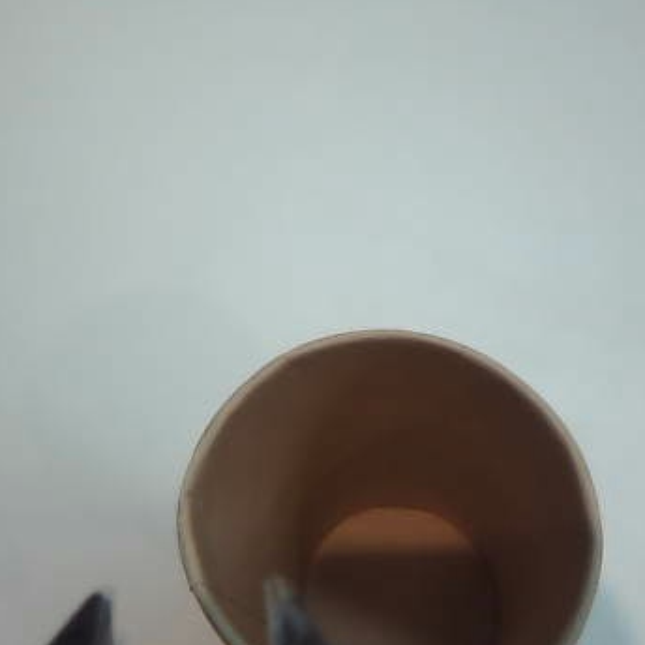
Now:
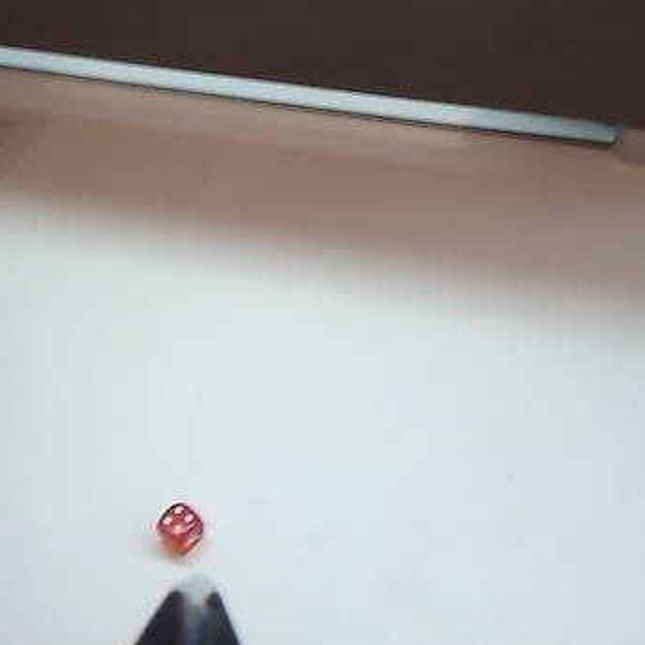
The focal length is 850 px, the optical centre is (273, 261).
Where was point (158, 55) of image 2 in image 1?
out of view
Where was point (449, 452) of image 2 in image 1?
out of view
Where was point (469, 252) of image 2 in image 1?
out of view
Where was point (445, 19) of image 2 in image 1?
out of view
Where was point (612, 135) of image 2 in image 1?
out of view
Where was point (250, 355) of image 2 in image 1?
out of view
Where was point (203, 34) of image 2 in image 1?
out of view
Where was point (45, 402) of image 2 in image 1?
out of view
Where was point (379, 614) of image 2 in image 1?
out of view
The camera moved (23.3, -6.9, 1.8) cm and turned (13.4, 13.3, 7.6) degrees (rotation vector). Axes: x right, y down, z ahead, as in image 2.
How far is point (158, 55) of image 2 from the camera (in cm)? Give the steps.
Same point in image 1: out of view, so can't triangulate
Estimated depth ≈ 45.3 cm
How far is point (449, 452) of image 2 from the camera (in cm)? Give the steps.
Same point in image 1: out of view, so can't triangulate
Estimated depth ≈ 31.4 cm
